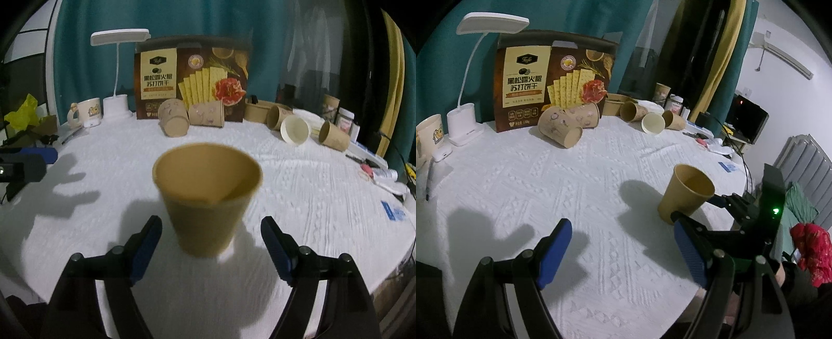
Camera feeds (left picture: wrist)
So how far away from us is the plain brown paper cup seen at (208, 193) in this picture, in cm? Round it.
15 centimetres
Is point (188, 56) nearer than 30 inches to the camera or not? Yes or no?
yes
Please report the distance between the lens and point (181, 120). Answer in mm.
322 millimetres
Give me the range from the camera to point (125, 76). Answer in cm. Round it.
46 centimetres
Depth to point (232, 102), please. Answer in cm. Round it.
43 centimetres
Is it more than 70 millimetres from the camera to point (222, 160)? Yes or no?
yes
